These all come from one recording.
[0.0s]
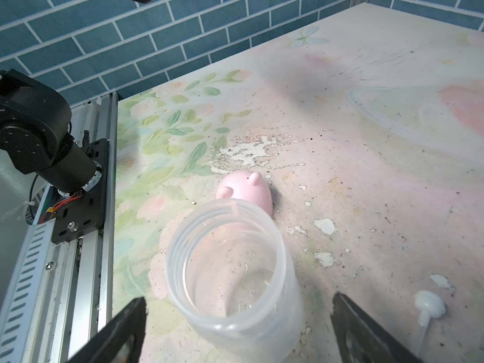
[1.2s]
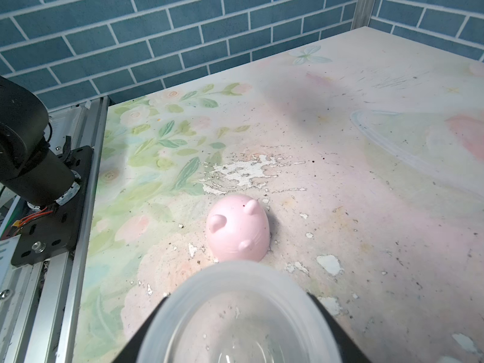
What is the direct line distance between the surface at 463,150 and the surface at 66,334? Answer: Approximately 48.8 centimetres.
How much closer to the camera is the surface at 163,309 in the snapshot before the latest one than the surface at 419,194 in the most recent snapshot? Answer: 3.8 centimetres.
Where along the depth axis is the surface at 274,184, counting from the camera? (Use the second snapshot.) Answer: Approximately 26.8 centimetres.
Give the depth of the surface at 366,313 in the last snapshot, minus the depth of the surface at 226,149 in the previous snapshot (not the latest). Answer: -15.6 centimetres.
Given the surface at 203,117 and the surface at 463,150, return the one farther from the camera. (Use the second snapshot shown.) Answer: The surface at 203,117.
